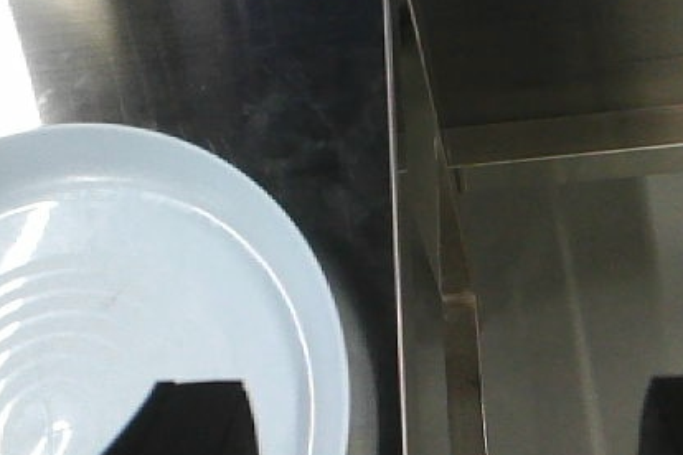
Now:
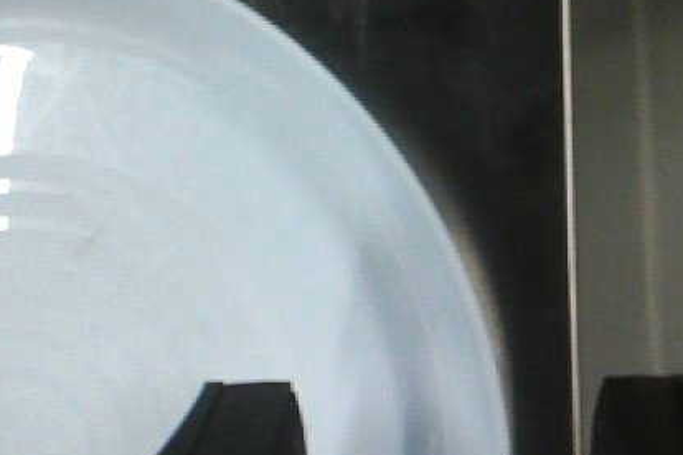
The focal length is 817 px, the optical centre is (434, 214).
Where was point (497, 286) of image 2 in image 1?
[354, 310]
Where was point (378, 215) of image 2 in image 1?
[282, 260]
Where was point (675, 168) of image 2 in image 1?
[617, 412]
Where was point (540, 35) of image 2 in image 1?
[378, 175]
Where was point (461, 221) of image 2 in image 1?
[333, 275]
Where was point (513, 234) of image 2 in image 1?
[363, 281]
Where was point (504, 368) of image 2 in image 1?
[357, 357]
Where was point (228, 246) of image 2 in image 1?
[196, 293]
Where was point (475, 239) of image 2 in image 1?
[342, 285]
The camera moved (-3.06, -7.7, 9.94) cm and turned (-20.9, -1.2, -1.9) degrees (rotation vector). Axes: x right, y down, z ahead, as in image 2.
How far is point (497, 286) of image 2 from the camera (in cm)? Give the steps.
In image 1: (354, 310)
Lens distortion: small
Without the rotation = (354, 310) rotated by (20.9, 1.2, 1.9) degrees = (372, 5)
Shift in y = 5 - 286 = -281 px
Pixels from centre = 5 - 214 = -209 px
Depth = (focal length · move down - pixels from centre · move ahead) / shift = (817 · (-7.7) - (-209) · 9.94) / (-281) = (-6290.9 - (-2077.46)) / (-281) = -4213.44 / (-281) = 15.0 cm
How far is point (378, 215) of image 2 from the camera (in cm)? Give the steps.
In image 1: (282, 260)
Lens distortion: small
Without the rotation = (282, 260) rotated by (20.9, 1.2, 1.9) degrees = (296, -51)
Shift in y = -51 - 215 = -266 px
Pixels from centre = -51 - 214 = -265 px
Depth = (focal length · move down - pixels from centre · move ahead) / shift = (817 · (-7.7) - (-265) · 9.94) / (-266) = (-6290.9 - (-2634.1)) / (-266) = -3656.8 / (-266) = 13.7 cm
